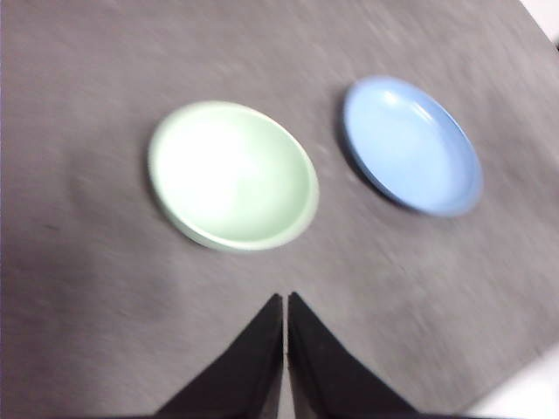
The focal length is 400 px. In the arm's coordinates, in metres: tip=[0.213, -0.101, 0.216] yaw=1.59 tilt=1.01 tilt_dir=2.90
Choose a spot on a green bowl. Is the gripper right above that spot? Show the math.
Green bowl: at (231, 174)
Where the gripper would land: (181, 404)
Error right in the picture ≈ 0.016 m
Error up in the picture ≈ 0.199 m
Picture right, in the arm's axes = (cos(yaw), sin(yaw)) = (cos(1.59), sin(1.59)) = (-0.019, 1.000)
Picture up, in the arm's axes = (-sin(yaw), cos(yaw)) = (-1.000, -0.019)
Move = error right * picture right + error up * picture up = 0.016 * (-0.019, 1.000) + 0.199 * (-1.000, -0.019) = (-0.199, 0.012) m
New position = tip + move = (0.213, -0.101) + (-0.199, 0.012) = (0.014, -0.089) m
Length of the move = sqrt((-0.199)^2 + 0.012^2) = 0.199 m
Lined up (within 0.02 m)? 0.199 >= 0.02, so no
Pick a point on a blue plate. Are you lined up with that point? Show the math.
Blue plate: at (410, 144)
Where the gripper would land: (181, 404)
Error right in the picture ≈ 0.249 m
Error up in the picture ≈ 0.319 m
Picture right, in the arm's axes = (cos(yaw), sin(yaw)) = (cos(1.59), sin(1.59)) = (-0.019, 1.000)
Picture up, in the arm's axes = (-sin(yaw), cos(yaw)) = (-1.000, -0.019)
Move = error right * picture right + error up * picture up = 0.249 * (-0.019, 1.000) + 0.319 * (-1.000, -0.019) = (-0.324, 0.243) m
New position = tip + move = (0.213, -0.101) + (-0.324, 0.243) = (-0.111, 0.142) m
Length of the move = sqrt((-0.324)^2 + 0.243^2) = 0.405 m
Lined up (within 0.02 m)? 0.405 >= 0.02, so no
